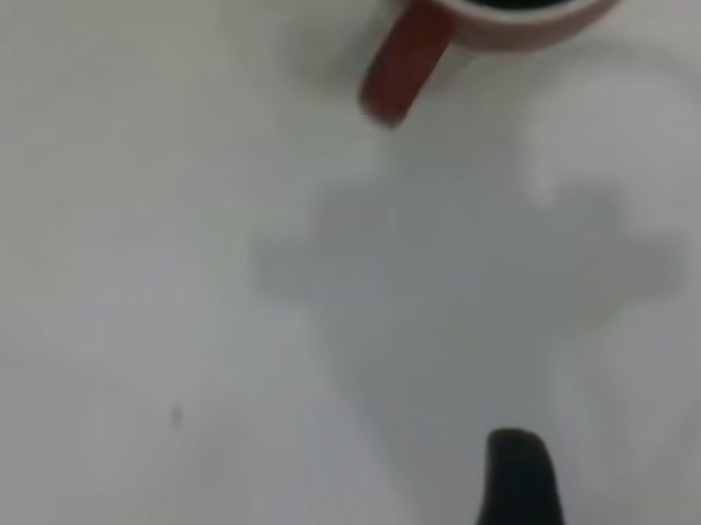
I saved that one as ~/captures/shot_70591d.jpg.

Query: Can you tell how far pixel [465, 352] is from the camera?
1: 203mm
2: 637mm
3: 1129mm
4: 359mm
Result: 4
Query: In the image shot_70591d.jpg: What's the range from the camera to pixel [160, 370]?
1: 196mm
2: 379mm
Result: 2
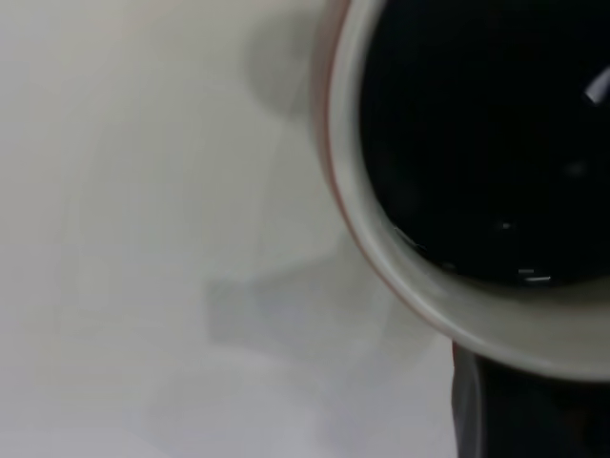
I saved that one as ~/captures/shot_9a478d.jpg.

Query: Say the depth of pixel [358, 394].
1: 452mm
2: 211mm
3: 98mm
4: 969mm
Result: 2
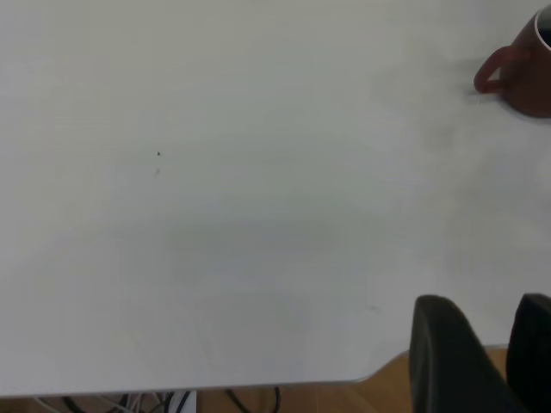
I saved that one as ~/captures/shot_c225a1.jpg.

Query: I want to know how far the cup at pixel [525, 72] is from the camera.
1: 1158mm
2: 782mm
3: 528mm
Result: 3
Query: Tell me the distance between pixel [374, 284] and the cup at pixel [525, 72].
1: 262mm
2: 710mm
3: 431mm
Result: 1
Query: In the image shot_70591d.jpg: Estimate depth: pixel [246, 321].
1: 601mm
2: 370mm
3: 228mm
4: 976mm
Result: 2
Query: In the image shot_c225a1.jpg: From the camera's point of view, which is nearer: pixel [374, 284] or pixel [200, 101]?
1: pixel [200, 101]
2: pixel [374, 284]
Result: 2
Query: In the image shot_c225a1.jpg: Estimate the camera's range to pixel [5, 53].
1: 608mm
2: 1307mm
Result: 1
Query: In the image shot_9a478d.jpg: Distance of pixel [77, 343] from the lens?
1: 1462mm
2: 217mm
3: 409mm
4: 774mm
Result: 2
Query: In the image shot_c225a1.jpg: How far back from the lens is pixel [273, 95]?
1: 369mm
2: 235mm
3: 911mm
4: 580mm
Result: 4
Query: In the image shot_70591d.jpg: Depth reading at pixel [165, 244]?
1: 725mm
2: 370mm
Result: 2
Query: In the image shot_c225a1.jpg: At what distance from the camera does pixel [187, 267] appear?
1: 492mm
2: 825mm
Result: 1
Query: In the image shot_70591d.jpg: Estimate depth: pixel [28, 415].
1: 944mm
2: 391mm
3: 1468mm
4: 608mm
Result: 2
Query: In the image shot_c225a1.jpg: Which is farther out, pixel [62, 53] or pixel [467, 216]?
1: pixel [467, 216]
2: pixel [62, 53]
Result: 2
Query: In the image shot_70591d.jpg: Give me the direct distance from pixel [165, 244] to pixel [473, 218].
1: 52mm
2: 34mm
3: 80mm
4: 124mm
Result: 4
